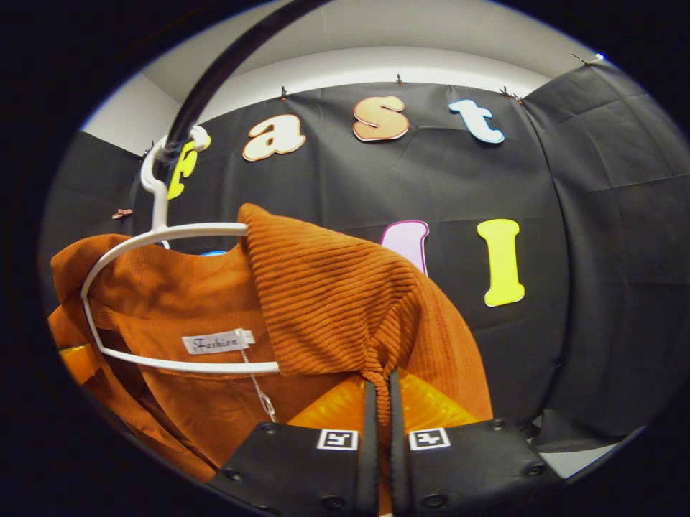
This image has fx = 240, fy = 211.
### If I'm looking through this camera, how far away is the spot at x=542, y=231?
Depth: 60.0 cm.

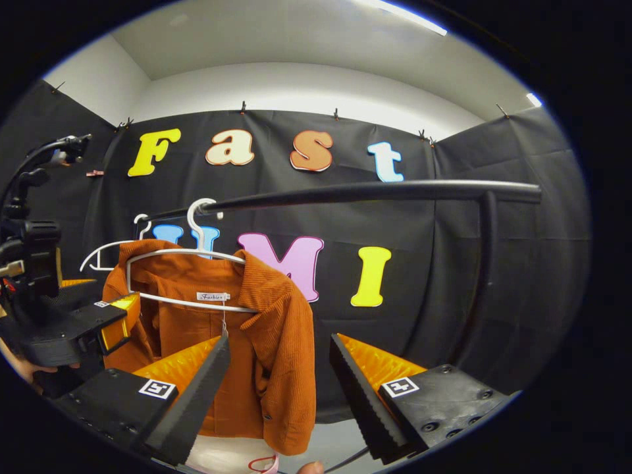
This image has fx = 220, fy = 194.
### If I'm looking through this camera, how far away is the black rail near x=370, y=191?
Depth: 18.4 cm.

